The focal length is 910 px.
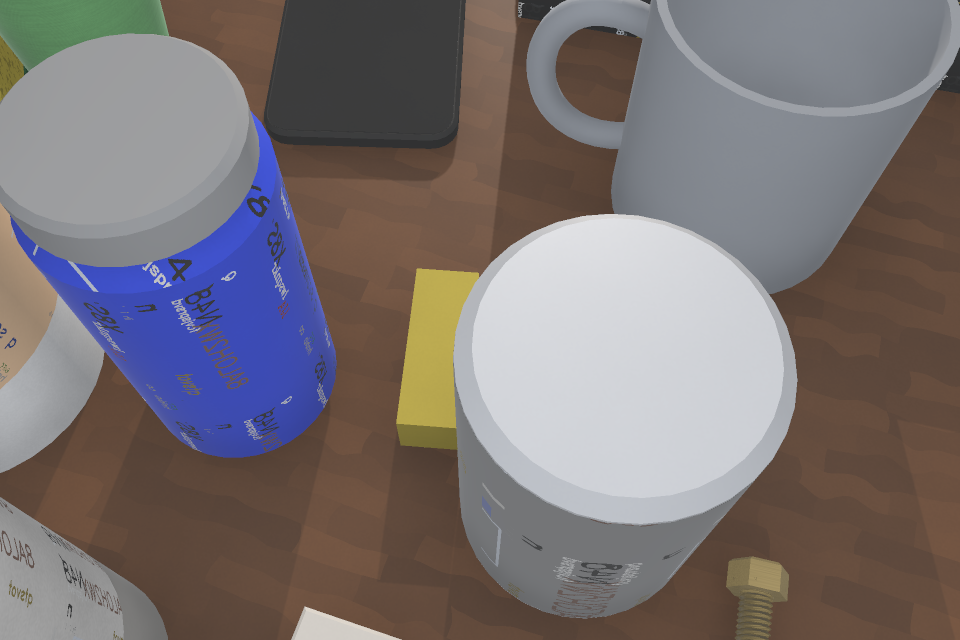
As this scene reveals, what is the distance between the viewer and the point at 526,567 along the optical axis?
0.768ft

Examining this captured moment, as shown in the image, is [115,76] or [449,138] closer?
[115,76]

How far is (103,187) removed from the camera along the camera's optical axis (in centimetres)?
18.6

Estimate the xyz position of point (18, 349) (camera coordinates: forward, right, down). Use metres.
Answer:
(0.262, -0.133, 0.009)

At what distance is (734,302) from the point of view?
0.198 m

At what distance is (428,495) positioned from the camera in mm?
291

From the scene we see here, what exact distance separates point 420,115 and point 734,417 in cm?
21.0

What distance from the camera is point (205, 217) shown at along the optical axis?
0.191 meters

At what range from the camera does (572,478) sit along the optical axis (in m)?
0.179

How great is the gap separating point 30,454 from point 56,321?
0.160 ft

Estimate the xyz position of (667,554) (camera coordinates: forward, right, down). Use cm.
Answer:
(20.9, 4.3, 5.4)

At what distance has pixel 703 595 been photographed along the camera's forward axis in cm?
27.6

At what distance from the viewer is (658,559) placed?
0.693 feet

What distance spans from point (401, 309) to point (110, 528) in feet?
0.387

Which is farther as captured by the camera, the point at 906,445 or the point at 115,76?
the point at 906,445

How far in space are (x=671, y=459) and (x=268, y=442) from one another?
0.148 meters

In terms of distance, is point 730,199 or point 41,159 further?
point 730,199
